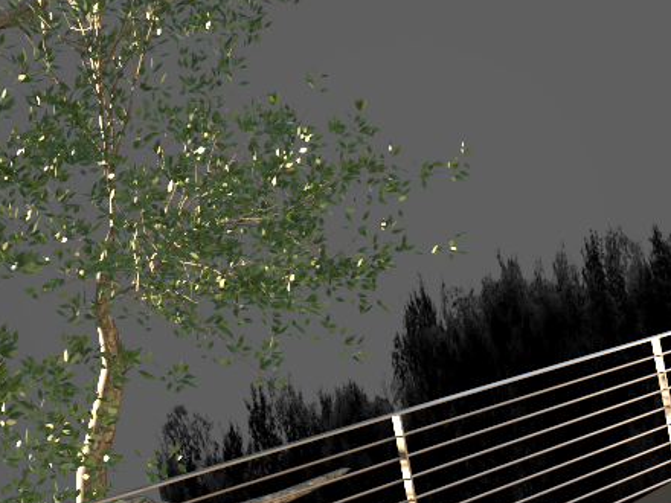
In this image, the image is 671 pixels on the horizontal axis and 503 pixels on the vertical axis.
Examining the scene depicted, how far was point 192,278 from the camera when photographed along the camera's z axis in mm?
7659

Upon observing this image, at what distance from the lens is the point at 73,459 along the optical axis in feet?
24.4

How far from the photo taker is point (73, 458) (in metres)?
7.98

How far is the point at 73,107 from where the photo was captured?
8.67m

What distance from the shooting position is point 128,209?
724 cm
